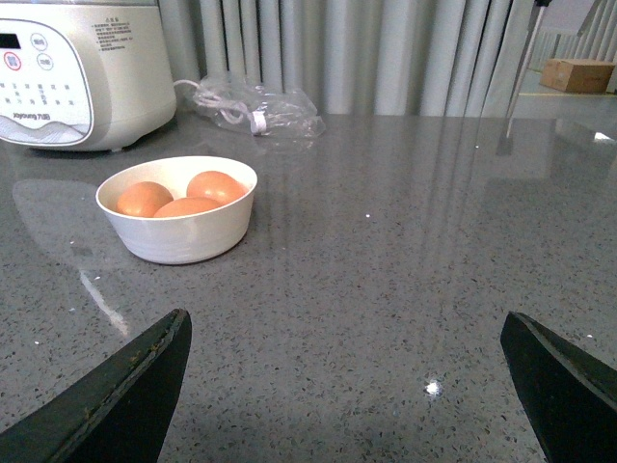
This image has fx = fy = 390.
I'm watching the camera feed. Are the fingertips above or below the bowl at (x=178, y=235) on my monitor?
below
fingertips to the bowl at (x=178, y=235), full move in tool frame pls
left 9.6 cm, down 5.9 cm and forward 14.7 cm
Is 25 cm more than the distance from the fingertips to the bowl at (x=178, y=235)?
yes
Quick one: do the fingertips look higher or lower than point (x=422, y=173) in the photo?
lower
